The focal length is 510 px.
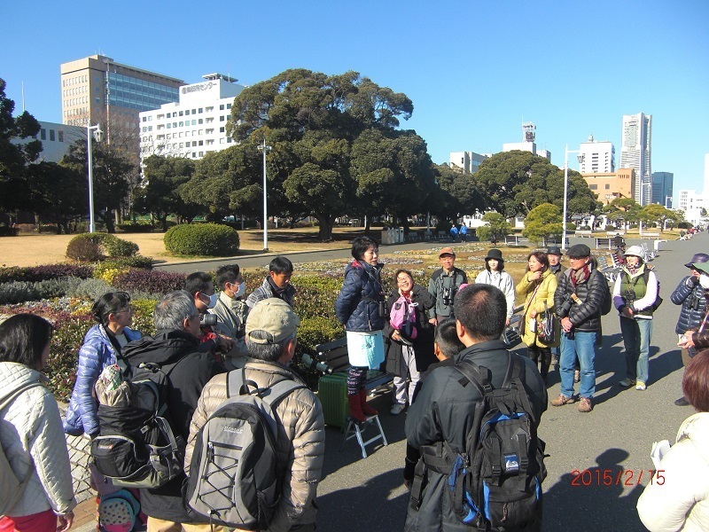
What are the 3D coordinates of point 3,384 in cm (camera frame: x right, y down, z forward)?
(-159, 54, 232)

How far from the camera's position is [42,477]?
2.35m

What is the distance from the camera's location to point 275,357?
2.37 meters

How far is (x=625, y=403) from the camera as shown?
19.6ft

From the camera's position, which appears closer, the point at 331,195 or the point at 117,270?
the point at 117,270

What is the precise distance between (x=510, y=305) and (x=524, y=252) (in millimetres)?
25856

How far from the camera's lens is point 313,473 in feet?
7.18

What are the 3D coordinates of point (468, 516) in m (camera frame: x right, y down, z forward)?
(0.49, 1.07, 2.19)

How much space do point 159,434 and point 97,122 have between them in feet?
171

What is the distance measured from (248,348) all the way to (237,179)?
3614 cm

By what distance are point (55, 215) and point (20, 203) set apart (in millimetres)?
3900

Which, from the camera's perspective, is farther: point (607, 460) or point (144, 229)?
point (144, 229)

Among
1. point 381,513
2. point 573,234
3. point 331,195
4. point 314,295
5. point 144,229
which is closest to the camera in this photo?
point 381,513

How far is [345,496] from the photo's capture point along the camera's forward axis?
3916mm

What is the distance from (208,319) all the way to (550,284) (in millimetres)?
4217

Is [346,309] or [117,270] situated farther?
[117,270]

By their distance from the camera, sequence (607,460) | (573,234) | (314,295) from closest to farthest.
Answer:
(607,460) < (314,295) < (573,234)

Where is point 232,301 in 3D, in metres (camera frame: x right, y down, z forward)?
(-1.16, 0.34, 4.88)

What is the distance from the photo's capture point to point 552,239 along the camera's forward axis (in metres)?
35.5

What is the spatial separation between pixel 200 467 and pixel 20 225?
48.5 m

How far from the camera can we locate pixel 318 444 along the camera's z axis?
221cm

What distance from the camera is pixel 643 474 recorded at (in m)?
4.27

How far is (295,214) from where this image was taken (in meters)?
42.0
